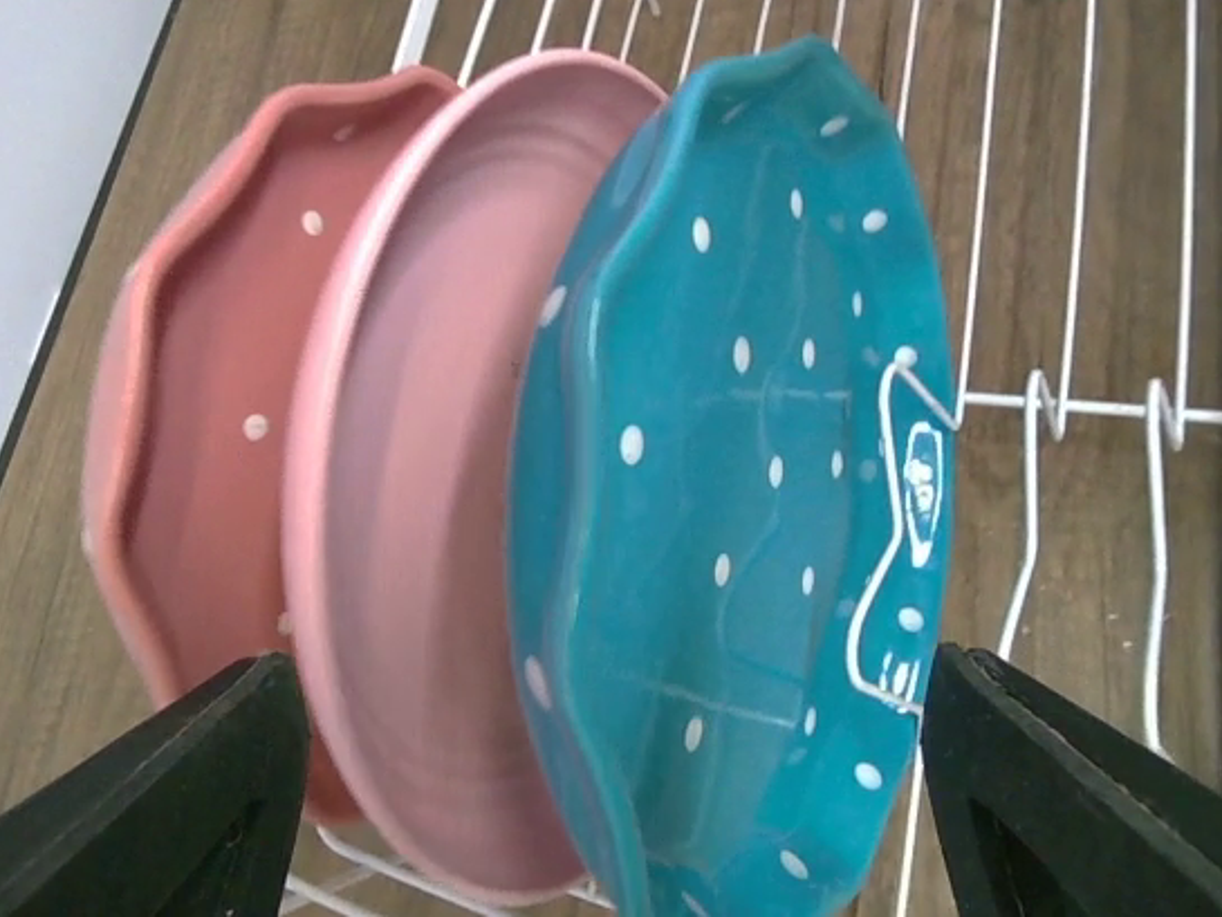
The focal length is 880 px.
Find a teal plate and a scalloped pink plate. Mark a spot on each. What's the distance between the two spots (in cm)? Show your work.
Teal plate: at (736, 514), depth ≈ 18.8 cm
Scalloped pink plate: at (184, 447), depth ≈ 18.0 cm
Offset across the image ≈ 11.6 cm
Depth offset = 18.8 - 18.0 = 0.8 cm
Distance = √(offset across the image² + depth offset²) = √(11.6² + 0.8²) = 11.6 cm
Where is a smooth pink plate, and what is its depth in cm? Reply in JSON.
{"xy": [422, 514], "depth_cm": 18.6}
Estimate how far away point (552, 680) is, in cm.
13.3
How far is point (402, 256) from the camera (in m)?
0.18
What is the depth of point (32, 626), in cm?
42.5
